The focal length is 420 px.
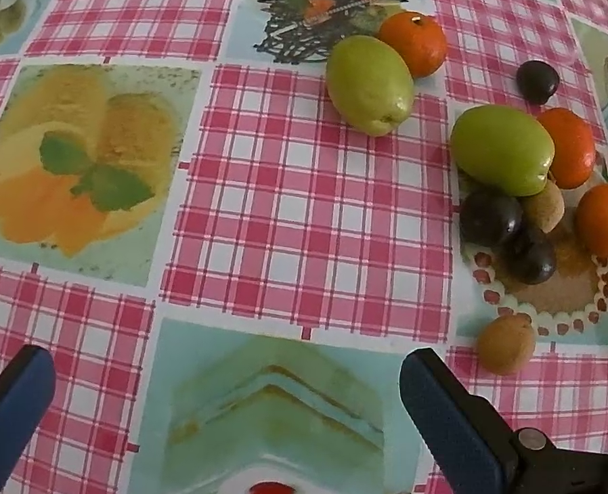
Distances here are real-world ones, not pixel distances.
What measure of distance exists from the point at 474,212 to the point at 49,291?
0.190 meters

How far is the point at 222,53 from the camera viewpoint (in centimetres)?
20.0

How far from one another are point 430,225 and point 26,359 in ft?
0.543

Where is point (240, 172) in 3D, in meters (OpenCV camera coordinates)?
(-0.028, -0.033, 0.182)

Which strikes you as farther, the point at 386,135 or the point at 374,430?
the point at 386,135

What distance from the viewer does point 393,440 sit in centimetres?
15.6

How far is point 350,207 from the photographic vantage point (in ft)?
0.600

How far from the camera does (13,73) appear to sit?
0.187m

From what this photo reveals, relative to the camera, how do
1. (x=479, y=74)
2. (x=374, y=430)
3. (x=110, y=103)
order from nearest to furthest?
(x=374, y=430) → (x=110, y=103) → (x=479, y=74)

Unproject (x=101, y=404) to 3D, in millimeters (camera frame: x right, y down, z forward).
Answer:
(-79, 66, 147)

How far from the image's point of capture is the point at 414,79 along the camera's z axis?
0.206 metres

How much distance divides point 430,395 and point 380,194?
0.357ft

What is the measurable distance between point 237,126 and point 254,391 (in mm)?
119

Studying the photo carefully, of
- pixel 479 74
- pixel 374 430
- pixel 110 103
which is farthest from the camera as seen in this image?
pixel 479 74

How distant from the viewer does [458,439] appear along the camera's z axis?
81 mm

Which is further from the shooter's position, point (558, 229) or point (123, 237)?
point (558, 229)

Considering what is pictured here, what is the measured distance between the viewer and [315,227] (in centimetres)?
17.8

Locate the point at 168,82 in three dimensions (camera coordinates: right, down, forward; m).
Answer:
(-0.067, -0.085, 0.192)

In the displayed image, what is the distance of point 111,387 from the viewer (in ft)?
0.489

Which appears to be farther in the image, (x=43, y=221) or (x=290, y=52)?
(x=290, y=52)

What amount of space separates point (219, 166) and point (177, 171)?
0.76 inches

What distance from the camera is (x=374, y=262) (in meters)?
0.177

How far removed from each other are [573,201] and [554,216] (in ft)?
0.137
